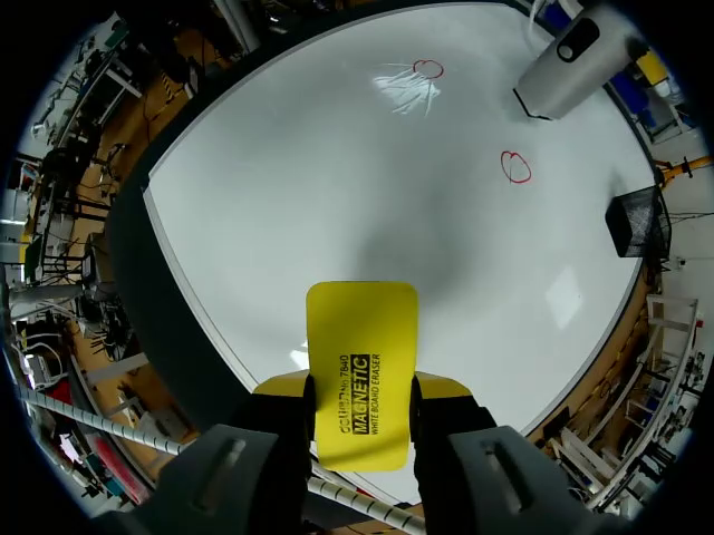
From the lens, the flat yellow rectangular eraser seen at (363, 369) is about 0.095 meters away.
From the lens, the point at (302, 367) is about 0.198 meters away.
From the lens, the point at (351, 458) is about 0.091 meters away.
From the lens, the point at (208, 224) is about 0.201 meters away.
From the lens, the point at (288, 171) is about 0.197 meters away.
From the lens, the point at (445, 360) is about 0.193 meters away.
